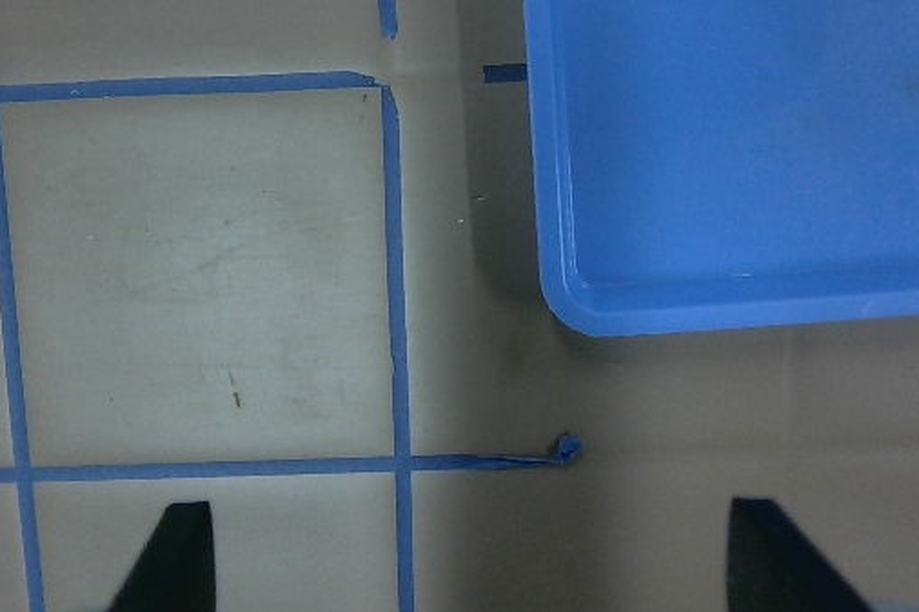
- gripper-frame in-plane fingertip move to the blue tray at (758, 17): 188mm right; 130mm up
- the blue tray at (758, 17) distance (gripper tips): 418mm
